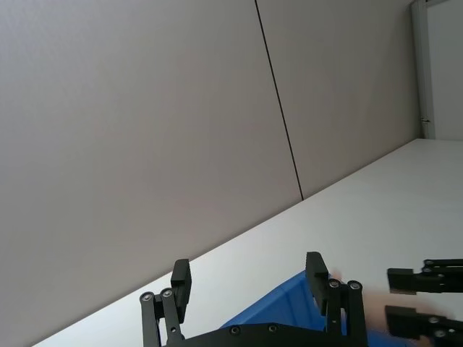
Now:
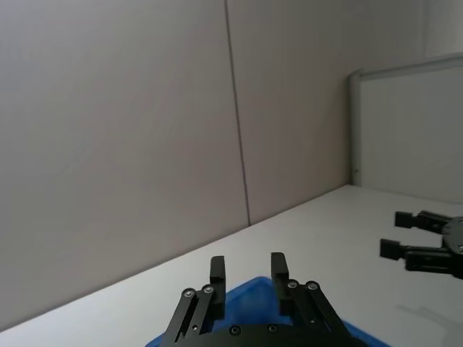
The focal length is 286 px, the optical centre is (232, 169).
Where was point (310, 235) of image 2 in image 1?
[373, 206]
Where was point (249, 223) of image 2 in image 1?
[302, 197]
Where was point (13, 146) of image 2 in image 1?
[47, 154]
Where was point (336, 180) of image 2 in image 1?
[403, 134]
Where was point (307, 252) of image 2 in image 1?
[370, 228]
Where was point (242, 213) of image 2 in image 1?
[293, 187]
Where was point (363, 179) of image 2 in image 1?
[436, 132]
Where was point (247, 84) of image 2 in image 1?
[281, 42]
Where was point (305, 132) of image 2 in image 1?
[358, 86]
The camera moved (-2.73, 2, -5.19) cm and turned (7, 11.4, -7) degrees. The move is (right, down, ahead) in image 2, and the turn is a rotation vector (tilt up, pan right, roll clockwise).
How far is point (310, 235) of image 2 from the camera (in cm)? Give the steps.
In image 1: (373, 206)
Lens distortion: small
With the camera's turn undone = (373, 206) rotated by (-7, -11.4, 7) degrees = (303, 251)
Shift in y = 251 - 235 = 16 px
Pixels from centre = 251 - 169 = 82 px
Depth = (focal length * move down - pixels from centre * move ahead) / shift = (286 * 2 - 82 * (-5.19)) / 16 = (572 - (-425.58)) / 16 = 997.58 / 16 = 62.3 cm
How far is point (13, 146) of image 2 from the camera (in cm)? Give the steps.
In image 1: (47, 154)
Lens distortion: small
With the camera's turn undone = (47, 154) rotated by (-7, -11.4, 7) degrees = (-44, 159)
Shift in x = -44 - 13 = -57 px
Pixels from centre = -44 - 232 = -276 px
Depth = (focal length * move right - pixels from centre * move ahead) / shift = (286 * (-2.73) - (-276) * (-5.19)) / (-57) = (-780.78 - 1432.44) / (-57) = -2213.22 / (-57) = 38.8 cm
